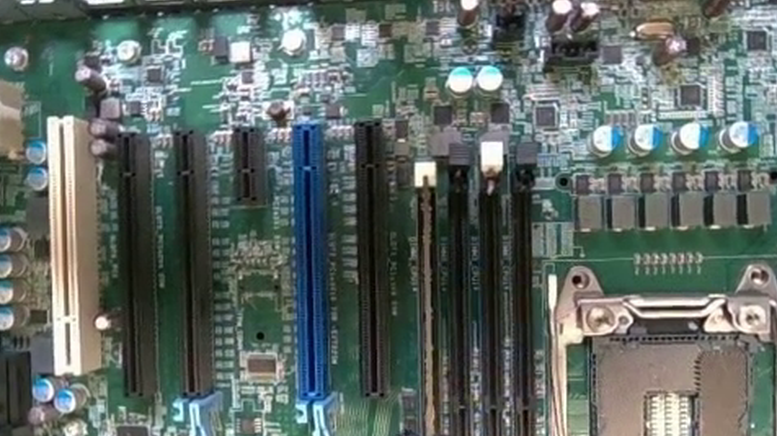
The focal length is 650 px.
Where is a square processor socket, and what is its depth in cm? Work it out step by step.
Position in the image: (671, 394)
Endpoints: (596, 423), (746, 423)
Apparent span = 746 - 596 = 150 px
Actual span ≈ 4.7 cm
Distance from the camera = focal length * actual span / apparent span = 650 * 4.7 / 150 = 20.4 cm
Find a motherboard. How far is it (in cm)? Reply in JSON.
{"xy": [301, 234], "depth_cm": 20.8}
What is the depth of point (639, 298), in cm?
20.4
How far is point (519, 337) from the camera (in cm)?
20.8
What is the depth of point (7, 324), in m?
0.22
